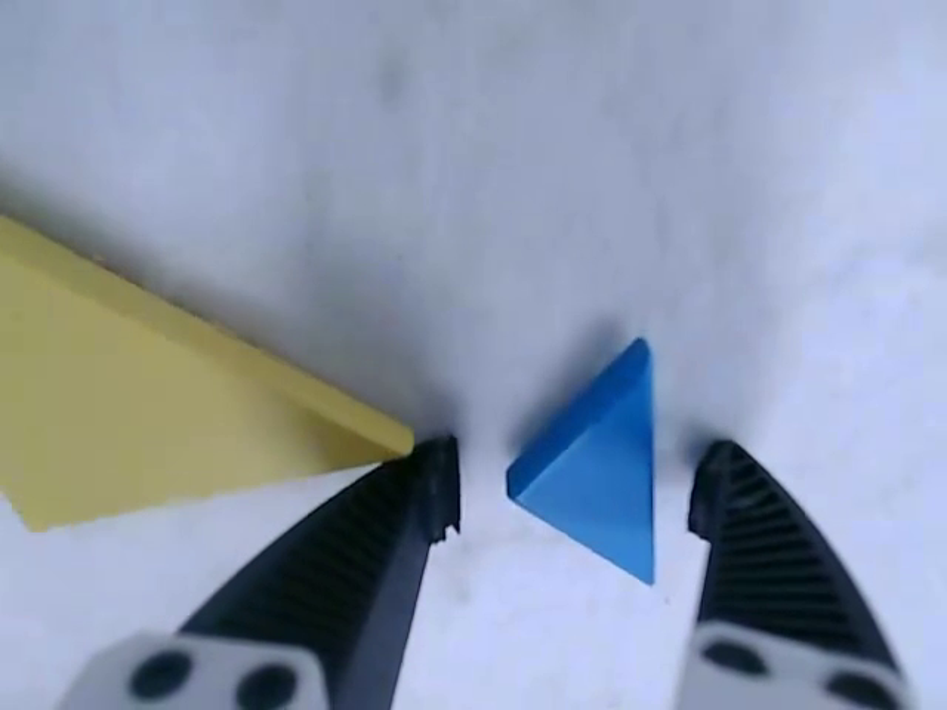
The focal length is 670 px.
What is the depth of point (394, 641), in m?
0.100
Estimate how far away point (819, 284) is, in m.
0.116
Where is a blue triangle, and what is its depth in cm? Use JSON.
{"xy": [604, 471], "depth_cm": 12.6}
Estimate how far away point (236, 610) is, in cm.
8.5
